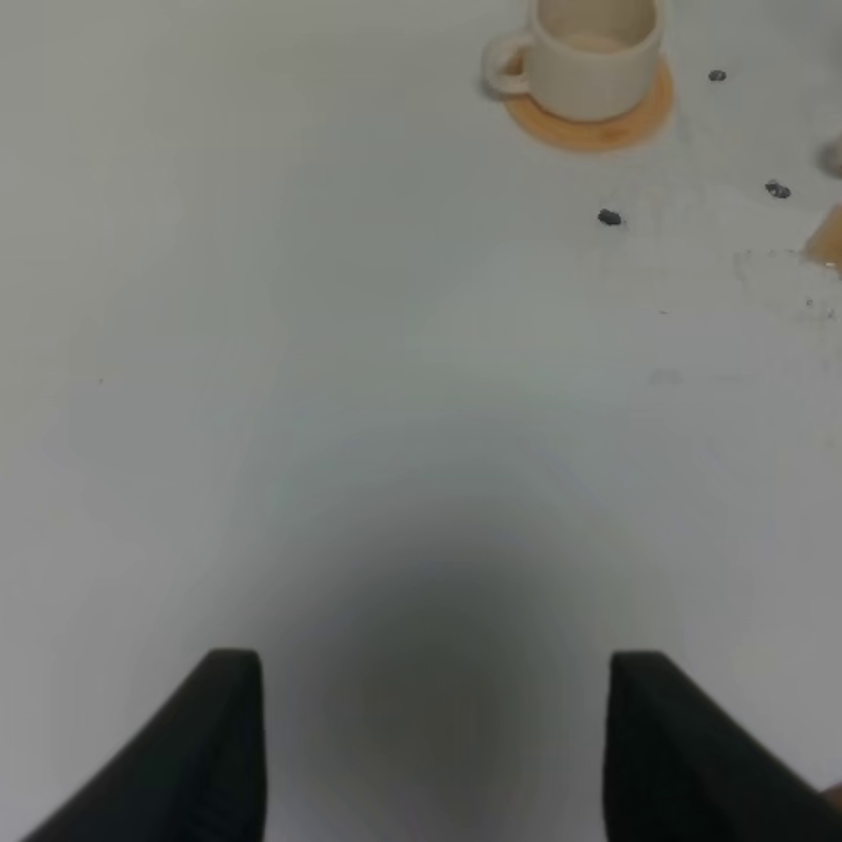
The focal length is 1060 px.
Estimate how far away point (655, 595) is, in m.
0.355
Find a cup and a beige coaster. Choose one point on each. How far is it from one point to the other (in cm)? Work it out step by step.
Cup: pixel (590, 51), depth ≈ 46.8 cm
Beige coaster: pixel (628, 130), depth ≈ 45.8 cm
Offset in the image plane ≈ 4.0 cm
Depth offset = 46.8 − 45.8 = 1.0 cm
Straight-line distance = √(offset in the image plane² + depth offset²) = √(4.0² + 1.0²) = 4.1 cm
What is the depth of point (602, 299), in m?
0.417
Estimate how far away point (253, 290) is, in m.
0.420
